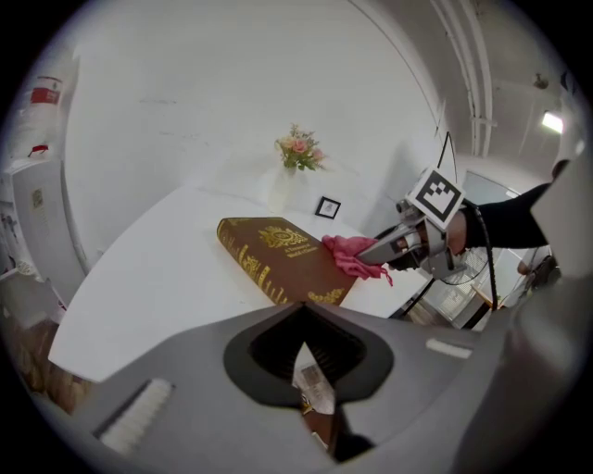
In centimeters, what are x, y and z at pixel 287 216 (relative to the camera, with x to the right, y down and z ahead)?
(-3.6, -7.5, 54.1)

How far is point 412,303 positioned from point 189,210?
6.292 feet

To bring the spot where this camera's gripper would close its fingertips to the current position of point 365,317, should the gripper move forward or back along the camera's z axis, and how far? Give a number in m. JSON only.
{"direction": "back", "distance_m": 0.034}

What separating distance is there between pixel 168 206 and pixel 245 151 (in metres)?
0.357

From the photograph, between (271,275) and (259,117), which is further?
(259,117)

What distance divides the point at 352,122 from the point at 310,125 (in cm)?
26.2

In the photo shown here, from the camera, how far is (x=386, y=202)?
3.390 feet

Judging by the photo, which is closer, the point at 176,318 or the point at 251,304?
the point at 176,318

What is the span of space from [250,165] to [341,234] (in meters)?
0.485

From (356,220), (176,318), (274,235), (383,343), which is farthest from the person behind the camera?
(356,220)

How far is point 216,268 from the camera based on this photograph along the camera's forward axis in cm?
17.8

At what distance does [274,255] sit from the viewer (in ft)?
0.595

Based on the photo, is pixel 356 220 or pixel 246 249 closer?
pixel 246 249

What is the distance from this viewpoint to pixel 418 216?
0.155m

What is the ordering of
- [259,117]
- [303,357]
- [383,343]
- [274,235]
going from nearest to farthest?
1. [383,343]
2. [303,357]
3. [274,235]
4. [259,117]

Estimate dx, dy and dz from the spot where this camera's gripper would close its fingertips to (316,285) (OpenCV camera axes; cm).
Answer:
(1.5, 0.6, 4.7)

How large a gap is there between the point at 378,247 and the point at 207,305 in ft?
0.766

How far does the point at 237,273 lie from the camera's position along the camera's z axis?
0.185 metres

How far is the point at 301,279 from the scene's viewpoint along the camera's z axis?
15.8cm

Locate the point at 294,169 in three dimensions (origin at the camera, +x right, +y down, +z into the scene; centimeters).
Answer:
(-0.9, -22.8, 45.8)

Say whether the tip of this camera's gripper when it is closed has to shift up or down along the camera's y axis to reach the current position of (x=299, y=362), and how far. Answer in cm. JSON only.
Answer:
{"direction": "down", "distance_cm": 6.6}

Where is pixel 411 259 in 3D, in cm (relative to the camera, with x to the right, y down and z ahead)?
(20.8, 4.5, 20.8)

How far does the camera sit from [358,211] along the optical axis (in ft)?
3.021

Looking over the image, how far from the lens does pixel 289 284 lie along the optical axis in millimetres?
147

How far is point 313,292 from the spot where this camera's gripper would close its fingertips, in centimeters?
3.7

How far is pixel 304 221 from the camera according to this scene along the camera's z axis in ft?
1.814

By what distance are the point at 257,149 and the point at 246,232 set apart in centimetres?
45.5
